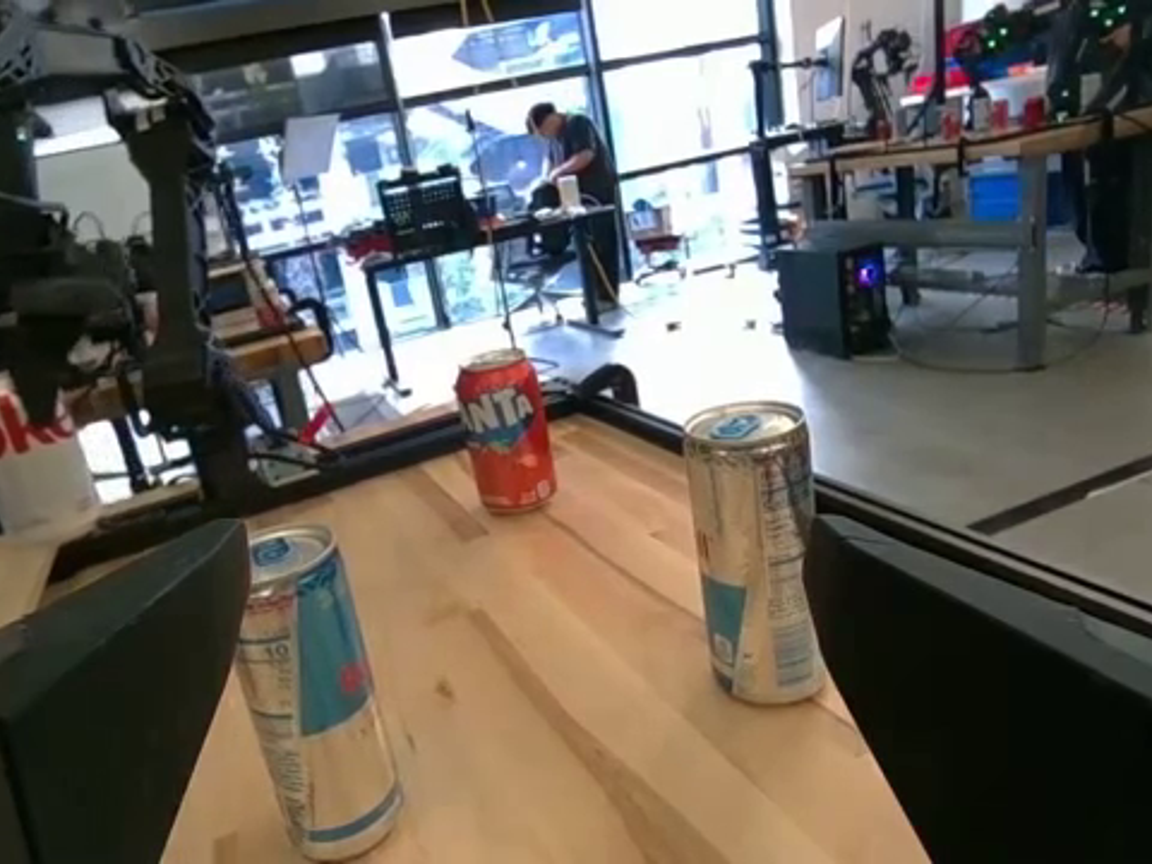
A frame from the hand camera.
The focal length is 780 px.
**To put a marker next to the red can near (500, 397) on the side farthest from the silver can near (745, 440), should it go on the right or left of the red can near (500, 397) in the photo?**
Left.

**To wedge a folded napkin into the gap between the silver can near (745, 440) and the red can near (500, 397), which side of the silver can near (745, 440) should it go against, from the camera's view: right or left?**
Left.

